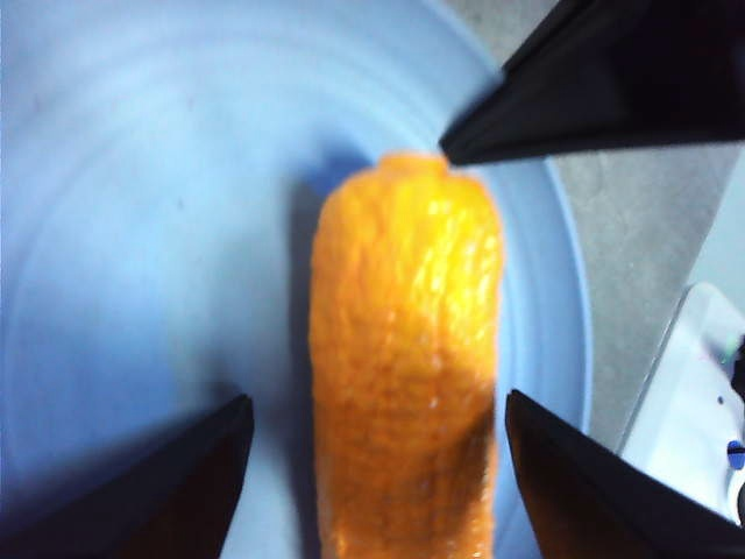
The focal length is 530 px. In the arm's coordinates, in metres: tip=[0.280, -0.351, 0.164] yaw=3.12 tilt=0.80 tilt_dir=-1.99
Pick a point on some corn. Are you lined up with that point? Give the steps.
Corn: at (402, 373)
Spot straight below the gripper: (385, 407)
Gap right in the picture ≈ -0.003 m
Gap up in the picture ≈ 0.005 m
Picture right, in the arm's axes = (cos(yaw), sin(yaw)) = (cos(3.12), sin(3.12)) = (-1.000, 0.022)
Picture up, in the arm's axes = (-sin(yaw), cos(yaw)) = (-0.022, -1.000)
Move = gap right × picture right + gap up × picture up = -0.003 × (-1.000, 0.022) + 0.005 × (-0.022, -1.000) = (0.003, -0.005) m
Goal = tip + move = (0.280, -0.351) + (0.003, -0.005) = (0.283, -0.356) m
Distance to move = √(0.003² + (-0.005)²) = 0.006 m
Lined up (within 0.02 m)? 0.006 < 0.02, so yes
